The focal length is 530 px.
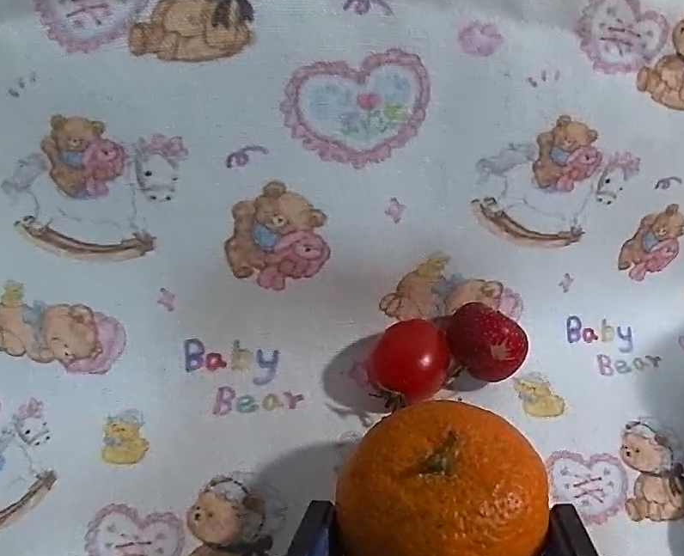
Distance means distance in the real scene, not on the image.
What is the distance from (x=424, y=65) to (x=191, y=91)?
0.183 feet

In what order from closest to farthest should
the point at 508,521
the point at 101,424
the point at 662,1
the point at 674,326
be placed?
the point at 508,521
the point at 662,1
the point at 101,424
the point at 674,326

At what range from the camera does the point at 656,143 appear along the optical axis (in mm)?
141

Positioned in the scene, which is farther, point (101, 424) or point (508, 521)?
point (101, 424)

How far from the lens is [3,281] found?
0.138 m

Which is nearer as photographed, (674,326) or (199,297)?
(199,297)

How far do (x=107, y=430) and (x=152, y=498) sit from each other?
2.9 cm

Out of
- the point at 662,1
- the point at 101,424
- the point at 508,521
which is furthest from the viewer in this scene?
the point at 101,424

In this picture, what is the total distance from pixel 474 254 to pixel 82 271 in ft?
0.389

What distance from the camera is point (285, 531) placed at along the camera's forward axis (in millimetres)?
125

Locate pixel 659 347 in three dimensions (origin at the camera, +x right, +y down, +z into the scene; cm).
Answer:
(12.2, 2.3, 17.7)

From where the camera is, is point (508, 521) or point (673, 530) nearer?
point (508, 521)

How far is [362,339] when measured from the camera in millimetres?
168

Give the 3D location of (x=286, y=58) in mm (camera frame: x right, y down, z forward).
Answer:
(-15, -52, 118)

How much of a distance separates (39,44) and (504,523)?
0.149 metres

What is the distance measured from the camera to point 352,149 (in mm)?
135

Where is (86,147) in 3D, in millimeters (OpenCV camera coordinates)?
(-66, -36, 122)

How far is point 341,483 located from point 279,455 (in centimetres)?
3.7

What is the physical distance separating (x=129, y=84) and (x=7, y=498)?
0.388ft

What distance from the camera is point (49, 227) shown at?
0.436 feet

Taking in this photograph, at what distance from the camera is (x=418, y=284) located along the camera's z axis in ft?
0.537

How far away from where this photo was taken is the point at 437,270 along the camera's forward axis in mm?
162

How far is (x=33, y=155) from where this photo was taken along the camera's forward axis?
0.120 m
